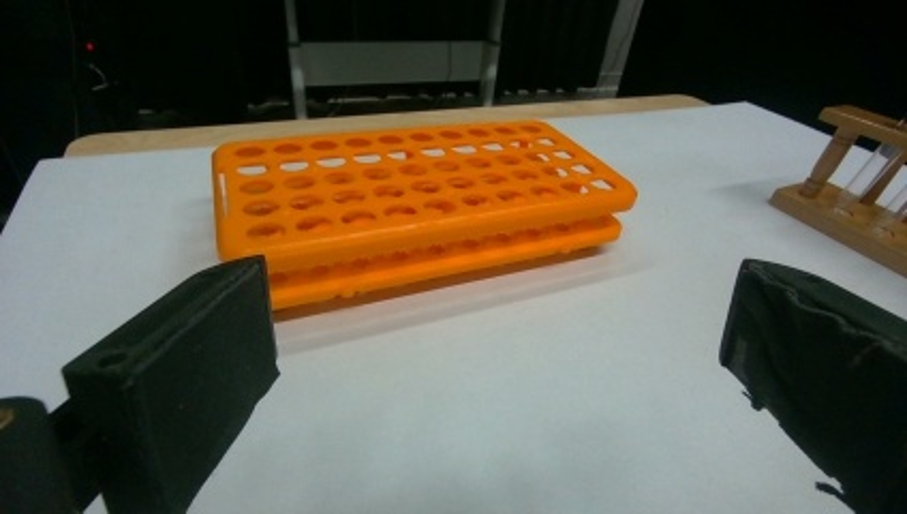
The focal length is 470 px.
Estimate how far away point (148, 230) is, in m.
0.289
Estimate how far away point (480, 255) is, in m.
0.267
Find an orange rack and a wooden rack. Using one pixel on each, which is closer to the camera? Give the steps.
Orange rack: pixel (418, 198), depth: about 26.2 cm
Wooden rack: pixel (854, 215), depth: about 36.9 cm
Compare the depths: 26.2 < 36.9
Answer: orange rack
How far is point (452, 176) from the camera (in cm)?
28.5
